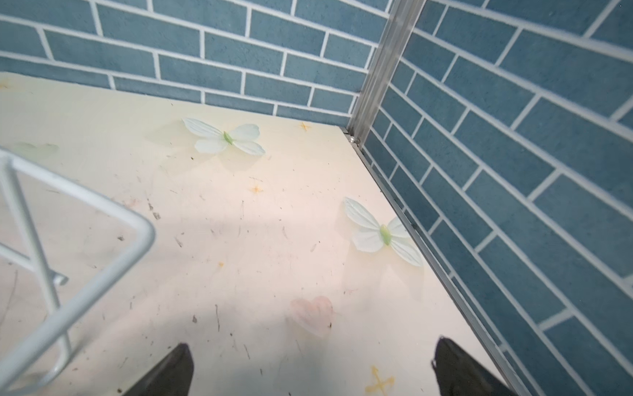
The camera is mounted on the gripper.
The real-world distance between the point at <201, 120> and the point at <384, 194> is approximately 284 mm.
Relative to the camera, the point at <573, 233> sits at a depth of 232 mm.
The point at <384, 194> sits 364 mm from the camera.
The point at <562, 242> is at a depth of 238 mm.
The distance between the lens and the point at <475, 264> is 313 mm.
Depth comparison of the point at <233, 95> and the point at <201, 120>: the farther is the point at <233, 95>.
